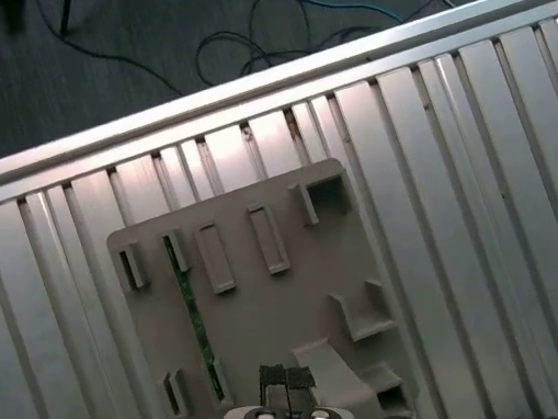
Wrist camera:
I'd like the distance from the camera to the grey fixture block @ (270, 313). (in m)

Maybe 0.358 meters.

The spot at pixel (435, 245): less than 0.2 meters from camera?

no

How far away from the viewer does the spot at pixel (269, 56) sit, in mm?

Approximately 1224 millimeters.

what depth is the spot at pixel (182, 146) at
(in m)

I'd say 0.367 meters.

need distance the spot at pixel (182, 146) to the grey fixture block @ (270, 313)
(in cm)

They're about 15.8 centimeters apart.

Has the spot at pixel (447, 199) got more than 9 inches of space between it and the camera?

yes

